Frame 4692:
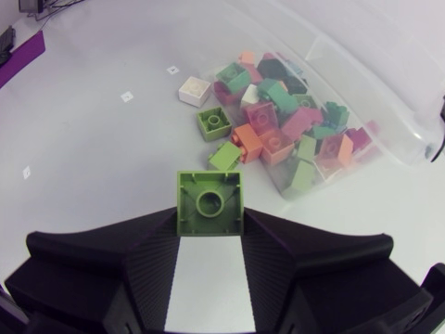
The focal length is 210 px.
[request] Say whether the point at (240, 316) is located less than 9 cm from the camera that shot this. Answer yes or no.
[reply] no
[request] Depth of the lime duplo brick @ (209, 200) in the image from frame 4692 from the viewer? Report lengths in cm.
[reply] About 10.4 cm.
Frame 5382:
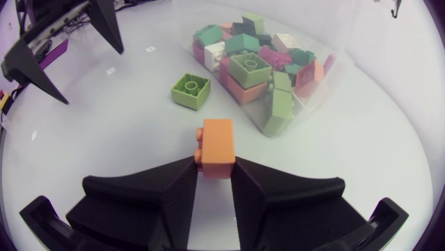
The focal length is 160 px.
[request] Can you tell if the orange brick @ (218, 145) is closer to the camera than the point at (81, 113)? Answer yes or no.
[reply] yes
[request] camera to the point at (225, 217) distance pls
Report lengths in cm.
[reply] About 10.7 cm from the camera.
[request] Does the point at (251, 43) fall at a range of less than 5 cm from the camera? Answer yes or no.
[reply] no
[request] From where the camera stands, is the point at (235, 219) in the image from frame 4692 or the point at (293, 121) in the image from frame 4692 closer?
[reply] Closer: the point at (235, 219) in the image from frame 4692
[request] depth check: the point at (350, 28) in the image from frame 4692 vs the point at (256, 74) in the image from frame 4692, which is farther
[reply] Probably the point at (350, 28) in the image from frame 4692.
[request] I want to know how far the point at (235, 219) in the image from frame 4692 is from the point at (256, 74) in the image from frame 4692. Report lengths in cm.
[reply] I'd say 14.9 cm.
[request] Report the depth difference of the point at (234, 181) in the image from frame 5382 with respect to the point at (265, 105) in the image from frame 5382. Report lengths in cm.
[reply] Looks like -5.1 cm.
